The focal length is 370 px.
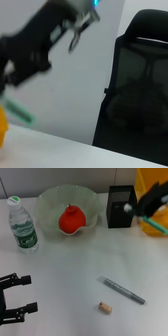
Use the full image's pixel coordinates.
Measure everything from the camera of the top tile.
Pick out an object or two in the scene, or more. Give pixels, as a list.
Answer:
- black mesh office chair (147, 98)

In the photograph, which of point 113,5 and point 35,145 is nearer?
point 35,145

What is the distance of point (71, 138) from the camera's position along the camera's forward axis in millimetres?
917

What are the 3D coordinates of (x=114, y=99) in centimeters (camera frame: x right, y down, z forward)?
(18.9, 9.8, 237.9)

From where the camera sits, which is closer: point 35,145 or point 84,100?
point 35,145

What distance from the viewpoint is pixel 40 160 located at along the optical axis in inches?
27.28

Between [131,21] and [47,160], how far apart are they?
177.1 centimetres

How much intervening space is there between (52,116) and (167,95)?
1.54 m

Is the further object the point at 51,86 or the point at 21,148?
the point at 51,86

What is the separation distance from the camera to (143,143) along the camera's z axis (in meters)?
2.17

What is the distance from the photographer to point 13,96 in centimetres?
90.5

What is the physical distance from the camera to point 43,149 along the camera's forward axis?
29.64 inches

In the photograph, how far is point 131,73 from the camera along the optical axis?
2367 mm

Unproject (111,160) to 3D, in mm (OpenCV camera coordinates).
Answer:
(57, 161, 787)

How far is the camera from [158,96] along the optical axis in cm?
234.4

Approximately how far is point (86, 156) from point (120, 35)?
1.93 m

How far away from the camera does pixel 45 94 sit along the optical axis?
0.90 m

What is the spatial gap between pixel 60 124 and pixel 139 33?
155.4 cm
